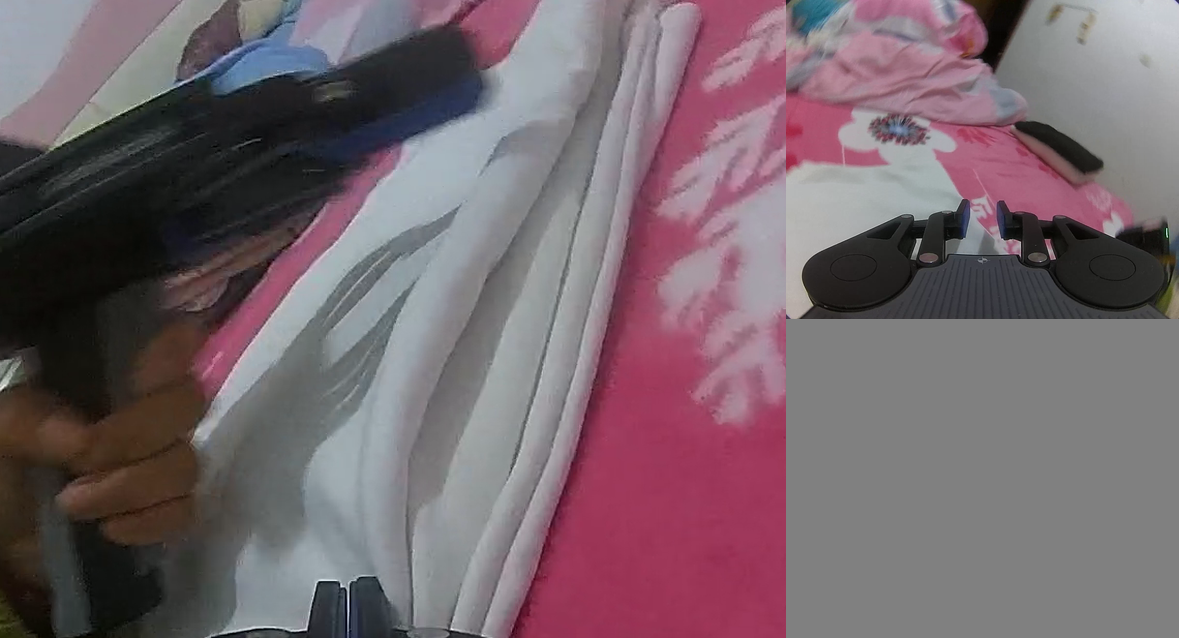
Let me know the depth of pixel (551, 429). That's 5.9 inches.
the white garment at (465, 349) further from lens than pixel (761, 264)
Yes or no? yes
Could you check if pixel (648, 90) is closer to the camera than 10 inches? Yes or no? yes
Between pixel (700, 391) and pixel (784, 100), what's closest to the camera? Pixel (700, 391), I think.
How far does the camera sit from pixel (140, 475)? Roughly 9.2 inches from the viewpoint.
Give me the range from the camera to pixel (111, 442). Estimated at 8.9 inches.
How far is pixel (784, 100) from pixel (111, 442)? Roughly 8.4 inches in a straight line.
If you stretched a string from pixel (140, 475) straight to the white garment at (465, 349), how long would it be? Somewhere around 4.7 inches.
